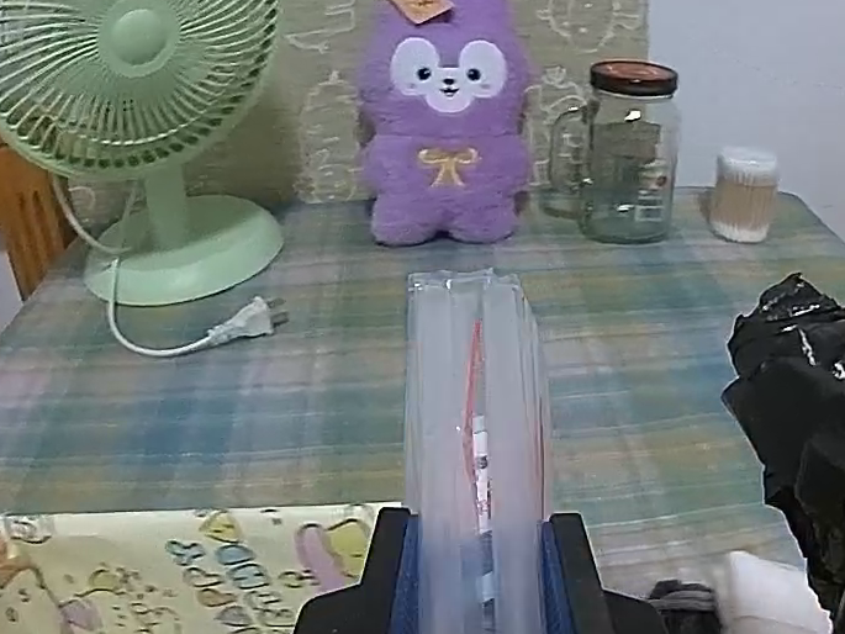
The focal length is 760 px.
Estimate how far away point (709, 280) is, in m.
0.563
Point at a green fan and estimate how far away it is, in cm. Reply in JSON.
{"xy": [123, 10], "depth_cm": 39.2}
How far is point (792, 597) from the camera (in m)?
0.256
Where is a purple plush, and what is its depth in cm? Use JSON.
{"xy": [445, 160], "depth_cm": 57.8}
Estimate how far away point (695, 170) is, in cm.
71.7
